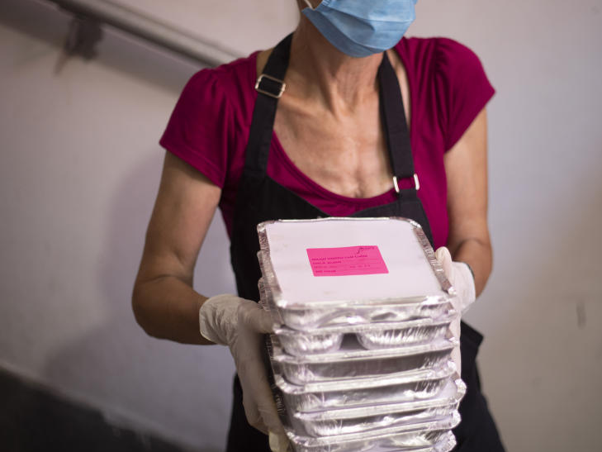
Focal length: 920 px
From the camera's viewpoint, the closer of the pink t-shirt seen at x=429, y=129 and the white latex glove seen at x=248, y=357 is the white latex glove.
The real-world distance between the white latex glove seen at x=248, y=357 and the pink t-shirt seen at x=429, y=129 is approximately 0.409m.
